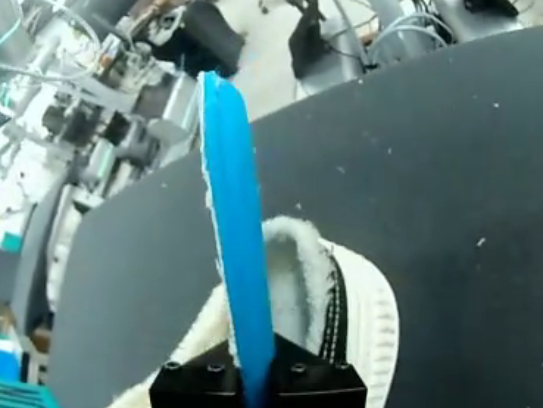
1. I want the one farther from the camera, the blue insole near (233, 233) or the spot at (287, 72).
the spot at (287, 72)
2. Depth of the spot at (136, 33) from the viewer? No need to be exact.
approximately 181 cm
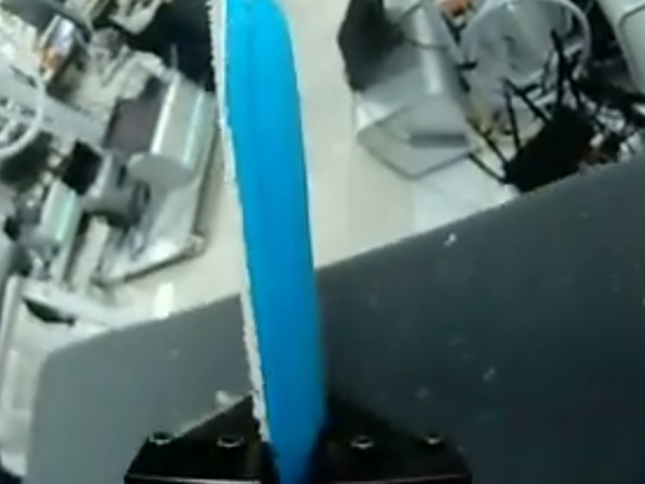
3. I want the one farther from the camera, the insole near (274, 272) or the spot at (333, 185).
the spot at (333, 185)
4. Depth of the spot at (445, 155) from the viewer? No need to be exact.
approximately 103 cm
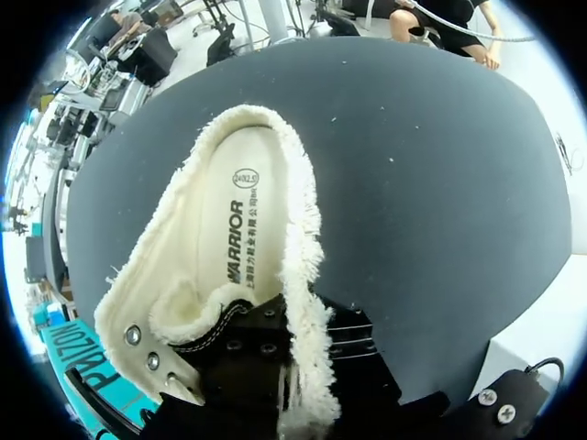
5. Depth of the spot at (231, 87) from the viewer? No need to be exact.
approximately 14 cm
